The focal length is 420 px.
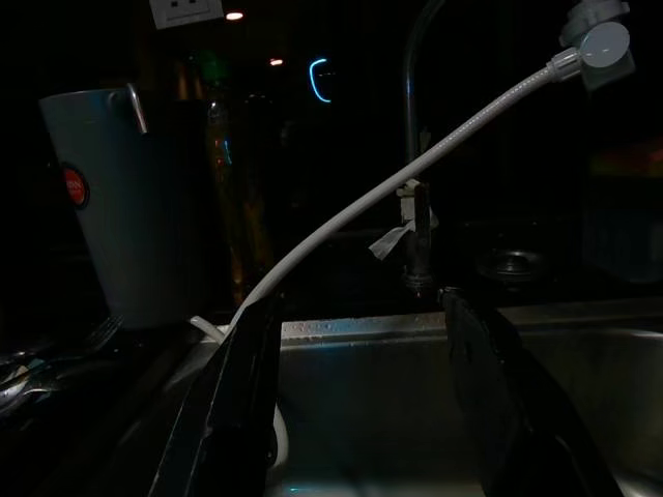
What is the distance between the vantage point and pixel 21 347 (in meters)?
0.373

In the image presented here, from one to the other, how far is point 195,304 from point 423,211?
265mm

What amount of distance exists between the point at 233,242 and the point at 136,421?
195 millimetres

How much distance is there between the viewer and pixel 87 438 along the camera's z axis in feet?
1.004

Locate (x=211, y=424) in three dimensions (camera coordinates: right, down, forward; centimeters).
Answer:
(-1.9, 2.9, 6.4)

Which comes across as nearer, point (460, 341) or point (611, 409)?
point (460, 341)

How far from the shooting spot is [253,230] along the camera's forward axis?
17.95 inches

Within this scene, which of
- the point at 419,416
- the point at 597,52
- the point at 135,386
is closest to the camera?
the point at 597,52

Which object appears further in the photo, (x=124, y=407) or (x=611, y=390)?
(x=611, y=390)

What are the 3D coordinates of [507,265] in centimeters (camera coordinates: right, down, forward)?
(19.3, 3.1, 47.4)

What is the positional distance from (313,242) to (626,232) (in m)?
0.321

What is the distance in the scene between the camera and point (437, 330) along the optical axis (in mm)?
426

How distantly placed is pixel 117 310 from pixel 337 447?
0.925ft

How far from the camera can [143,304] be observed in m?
0.431

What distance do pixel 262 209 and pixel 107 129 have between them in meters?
0.166

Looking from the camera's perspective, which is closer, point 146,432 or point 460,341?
point 460,341

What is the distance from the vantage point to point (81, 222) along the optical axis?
42.2 centimetres

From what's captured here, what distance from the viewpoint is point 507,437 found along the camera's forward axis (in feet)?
0.232

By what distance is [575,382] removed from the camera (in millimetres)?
423

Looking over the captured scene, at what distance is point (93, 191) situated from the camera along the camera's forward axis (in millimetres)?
397

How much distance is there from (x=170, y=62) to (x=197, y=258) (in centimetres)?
23.9

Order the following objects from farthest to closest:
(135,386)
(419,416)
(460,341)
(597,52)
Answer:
(419,416), (135,386), (597,52), (460,341)

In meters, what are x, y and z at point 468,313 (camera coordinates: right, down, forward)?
(0.029, 0.016, 0.091)
